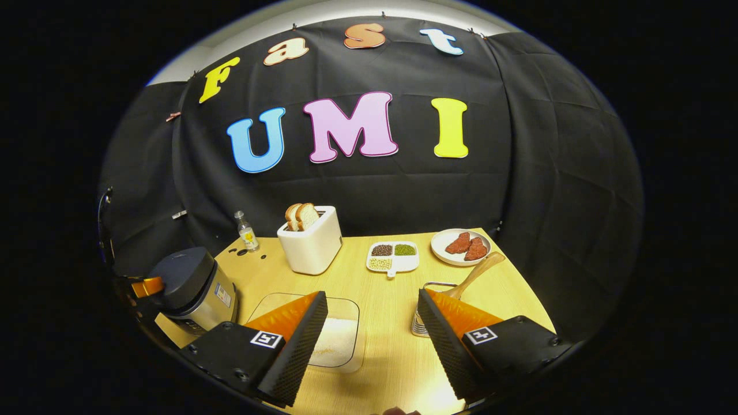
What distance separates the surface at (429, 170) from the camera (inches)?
28.9 inches
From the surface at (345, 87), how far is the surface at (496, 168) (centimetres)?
81.0 centimetres
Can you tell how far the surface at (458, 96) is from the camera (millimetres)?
614 millimetres
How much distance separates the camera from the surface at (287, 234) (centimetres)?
47.0 centimetres
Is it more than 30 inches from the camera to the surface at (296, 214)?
nope
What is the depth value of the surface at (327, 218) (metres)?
0.568 metres
